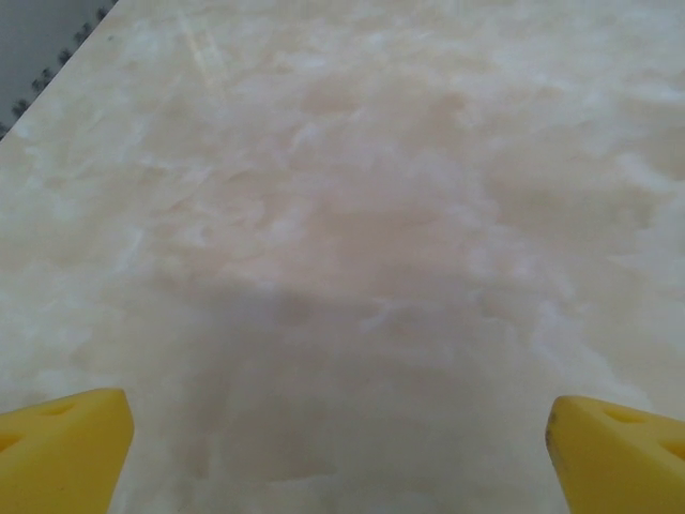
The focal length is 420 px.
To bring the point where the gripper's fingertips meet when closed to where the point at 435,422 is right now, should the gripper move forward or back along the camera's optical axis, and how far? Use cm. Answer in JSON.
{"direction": "forward", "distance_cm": 4.9}

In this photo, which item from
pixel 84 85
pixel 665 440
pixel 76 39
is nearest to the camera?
pixel 665 440

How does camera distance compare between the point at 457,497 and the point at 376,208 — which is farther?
the point at 376,208

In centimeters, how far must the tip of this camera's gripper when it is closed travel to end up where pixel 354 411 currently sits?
5.7

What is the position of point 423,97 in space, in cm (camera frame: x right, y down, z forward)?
(4.6, -8.6, 22.2)

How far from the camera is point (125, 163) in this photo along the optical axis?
0.218 metres

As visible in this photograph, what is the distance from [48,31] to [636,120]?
0.393m

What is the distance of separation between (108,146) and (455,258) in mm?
190

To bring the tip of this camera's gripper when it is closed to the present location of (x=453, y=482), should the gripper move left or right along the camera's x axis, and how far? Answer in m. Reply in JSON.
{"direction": "right", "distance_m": 0.037}

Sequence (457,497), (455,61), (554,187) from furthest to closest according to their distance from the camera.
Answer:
(455,61) → (554,187) → (457,497)

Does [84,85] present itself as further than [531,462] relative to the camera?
Yes

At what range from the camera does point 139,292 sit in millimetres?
179

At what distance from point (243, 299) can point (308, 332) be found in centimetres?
3.1

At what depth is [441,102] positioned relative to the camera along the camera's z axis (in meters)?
0.219

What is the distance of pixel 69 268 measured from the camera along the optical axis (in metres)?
0.189

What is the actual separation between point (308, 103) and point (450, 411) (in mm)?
169

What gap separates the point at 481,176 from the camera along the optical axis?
0.193 m

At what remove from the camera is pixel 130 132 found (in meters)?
0.230

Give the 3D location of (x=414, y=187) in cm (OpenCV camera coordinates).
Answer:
(3.6, -3.3, 19.3)

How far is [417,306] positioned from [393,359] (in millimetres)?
23

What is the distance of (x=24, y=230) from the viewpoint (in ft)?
0.662

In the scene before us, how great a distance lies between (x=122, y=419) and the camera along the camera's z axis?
0.301 feet

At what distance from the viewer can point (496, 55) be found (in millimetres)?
233

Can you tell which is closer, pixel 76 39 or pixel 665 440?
pixel 665 440

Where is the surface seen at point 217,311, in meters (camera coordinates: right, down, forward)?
(-0.048, 0.021, 0.171)

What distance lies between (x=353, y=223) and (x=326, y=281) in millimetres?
30

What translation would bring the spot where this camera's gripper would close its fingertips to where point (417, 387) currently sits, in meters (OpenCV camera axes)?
(0.028, 0.011, 0.056)
